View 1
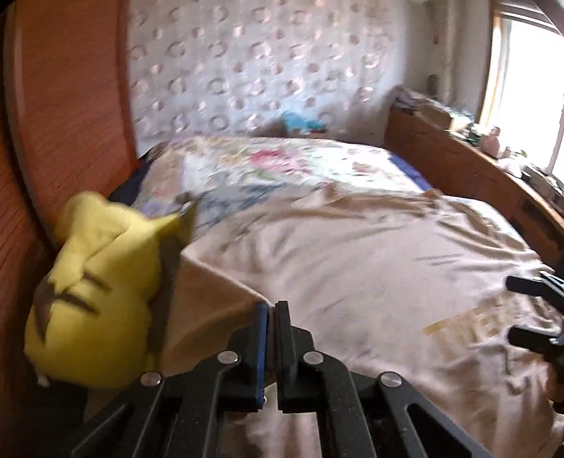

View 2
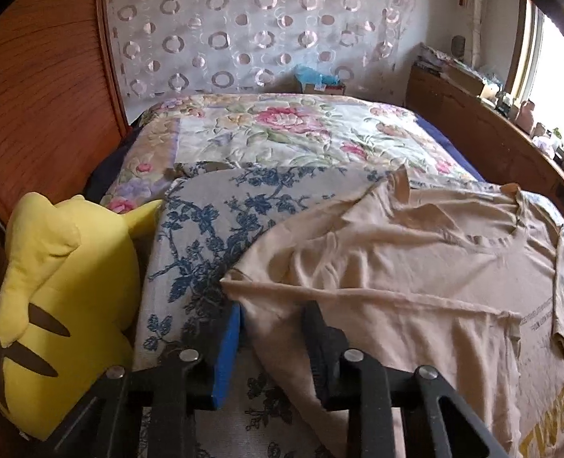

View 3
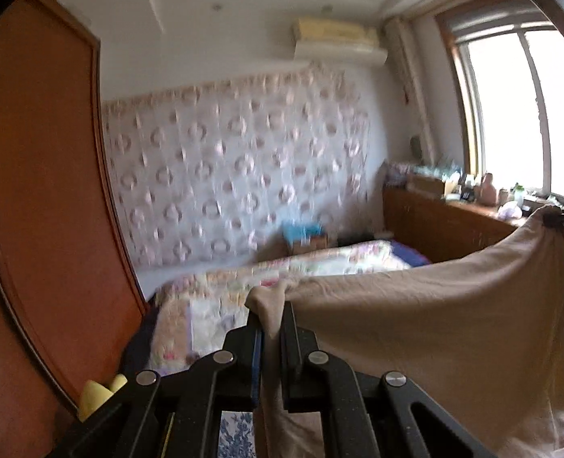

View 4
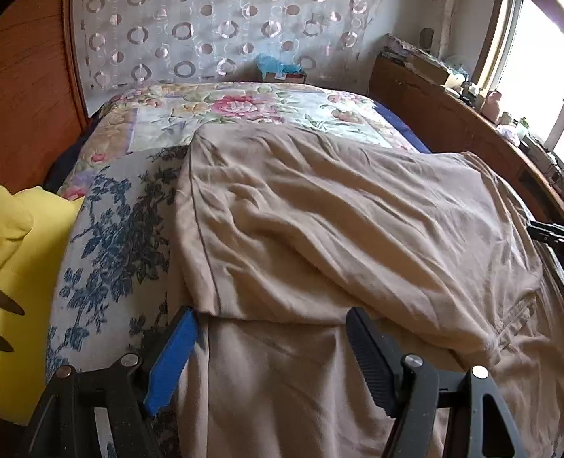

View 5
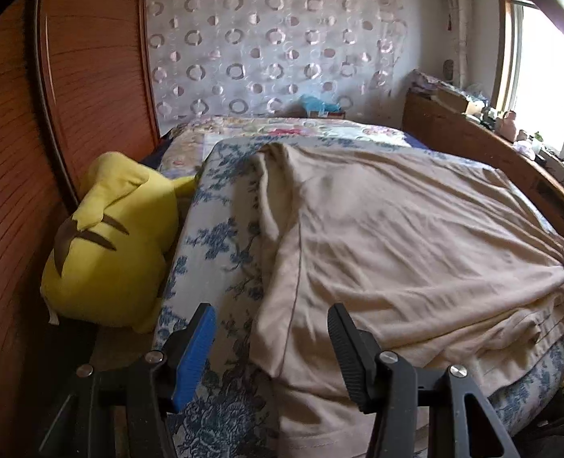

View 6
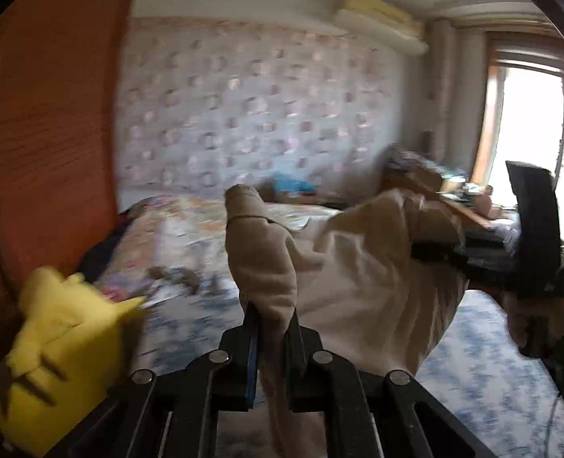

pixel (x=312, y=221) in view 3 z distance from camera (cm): 213.5
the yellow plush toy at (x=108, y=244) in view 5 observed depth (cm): 32.9
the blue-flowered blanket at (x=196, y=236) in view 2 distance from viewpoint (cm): 16.0
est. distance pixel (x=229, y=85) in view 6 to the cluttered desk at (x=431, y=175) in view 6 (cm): 165.2
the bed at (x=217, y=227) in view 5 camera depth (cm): 22.1
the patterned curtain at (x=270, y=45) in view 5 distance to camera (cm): 158.6
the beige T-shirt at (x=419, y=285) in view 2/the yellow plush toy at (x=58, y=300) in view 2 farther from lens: yellow plush toy
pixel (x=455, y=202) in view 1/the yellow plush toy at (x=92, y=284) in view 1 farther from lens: pixel (x=455, y=202) in view 1
